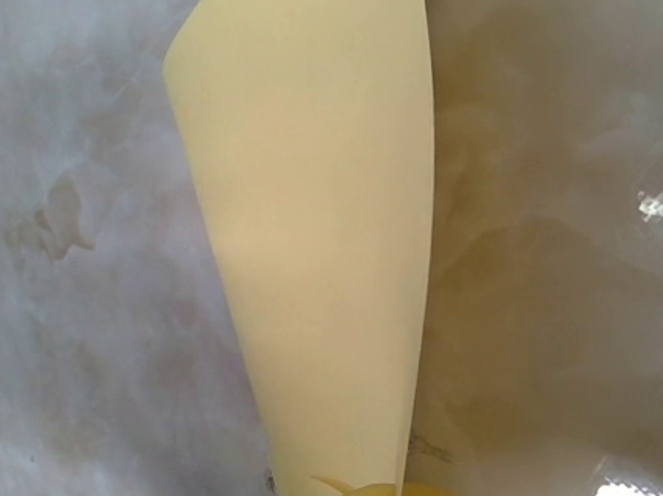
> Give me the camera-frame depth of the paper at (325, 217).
0.13 meters
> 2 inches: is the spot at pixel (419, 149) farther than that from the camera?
Yes
